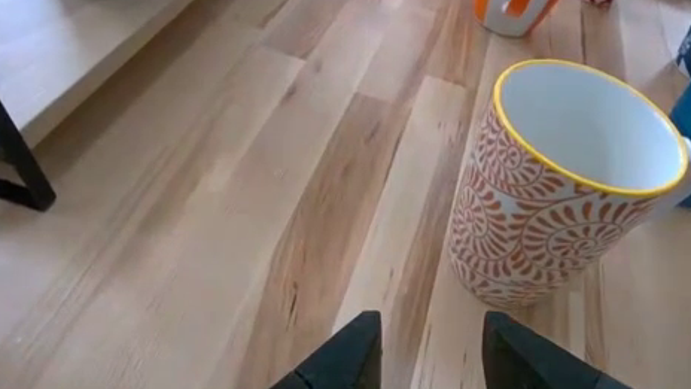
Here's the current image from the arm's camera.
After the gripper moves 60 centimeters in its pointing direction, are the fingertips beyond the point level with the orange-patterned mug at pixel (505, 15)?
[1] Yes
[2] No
1
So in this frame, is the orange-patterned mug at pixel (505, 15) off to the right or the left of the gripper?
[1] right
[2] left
1
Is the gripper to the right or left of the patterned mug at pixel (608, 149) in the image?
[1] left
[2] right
1
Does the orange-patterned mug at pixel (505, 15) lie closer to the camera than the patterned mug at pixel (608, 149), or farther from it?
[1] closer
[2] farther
2
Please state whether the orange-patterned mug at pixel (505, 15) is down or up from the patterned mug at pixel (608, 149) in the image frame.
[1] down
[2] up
2
